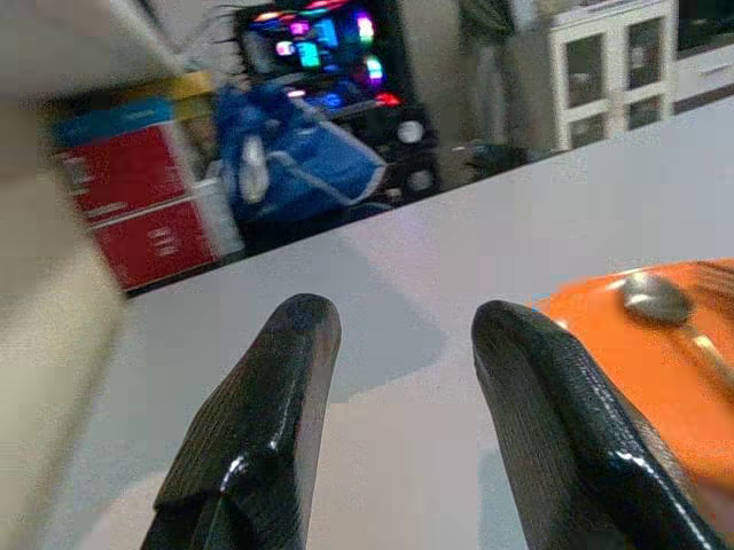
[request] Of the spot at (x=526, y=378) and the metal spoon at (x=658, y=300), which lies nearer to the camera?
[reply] The spot at (x=526, y=378).
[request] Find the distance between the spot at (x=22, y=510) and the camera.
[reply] About 34.0 centimetres.
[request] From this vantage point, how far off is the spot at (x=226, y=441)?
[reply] About 6.0 centimetres.
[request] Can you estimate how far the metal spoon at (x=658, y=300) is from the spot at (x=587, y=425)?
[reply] About 31.6 centimetres.
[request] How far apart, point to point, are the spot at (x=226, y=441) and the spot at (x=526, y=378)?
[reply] About 4.6 centimetres.
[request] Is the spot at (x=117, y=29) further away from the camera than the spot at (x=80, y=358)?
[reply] No.
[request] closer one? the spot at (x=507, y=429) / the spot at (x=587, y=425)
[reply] The spot at (x=587, y=425).
